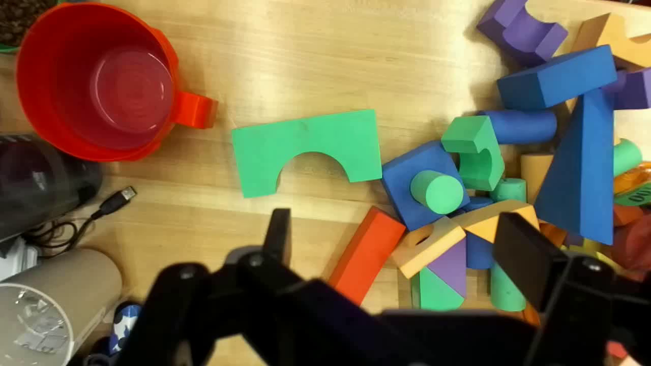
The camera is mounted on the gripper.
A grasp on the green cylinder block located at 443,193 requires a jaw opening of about 0.035 metres.
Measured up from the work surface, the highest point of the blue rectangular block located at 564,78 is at 0.078 metres.
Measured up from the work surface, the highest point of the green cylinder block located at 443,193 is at 0.088 metres.
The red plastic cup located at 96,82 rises 0.079 metres from the work surface.
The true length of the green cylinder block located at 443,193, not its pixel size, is 0.056 metres.
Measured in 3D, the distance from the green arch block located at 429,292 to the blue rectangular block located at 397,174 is 0.142 metres.
